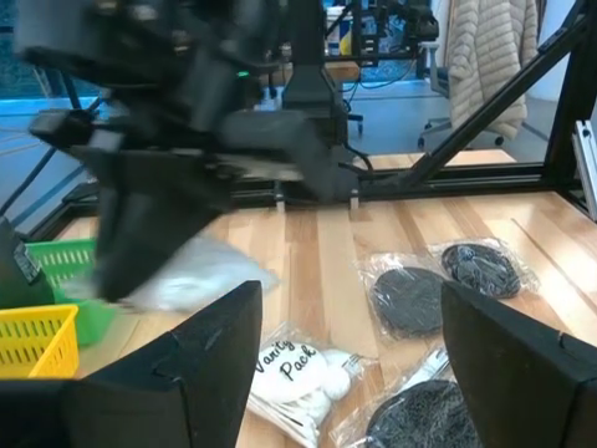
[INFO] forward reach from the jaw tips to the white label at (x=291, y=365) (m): 0.16
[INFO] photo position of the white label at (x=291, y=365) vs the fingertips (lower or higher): lower
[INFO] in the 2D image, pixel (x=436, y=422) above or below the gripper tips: below
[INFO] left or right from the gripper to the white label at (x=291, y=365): left
